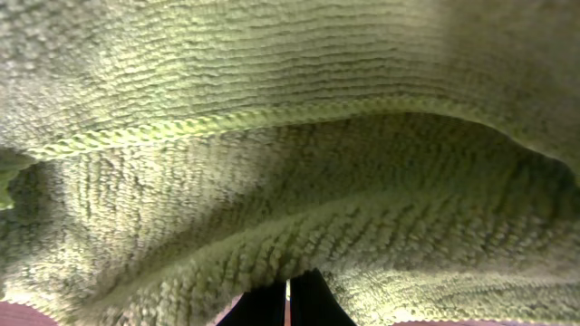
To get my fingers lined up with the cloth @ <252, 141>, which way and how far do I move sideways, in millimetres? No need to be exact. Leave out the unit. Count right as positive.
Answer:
-8
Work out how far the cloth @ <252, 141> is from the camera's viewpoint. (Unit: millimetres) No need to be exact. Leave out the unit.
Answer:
71
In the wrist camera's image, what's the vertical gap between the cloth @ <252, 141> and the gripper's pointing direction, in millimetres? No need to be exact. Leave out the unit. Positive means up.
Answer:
46
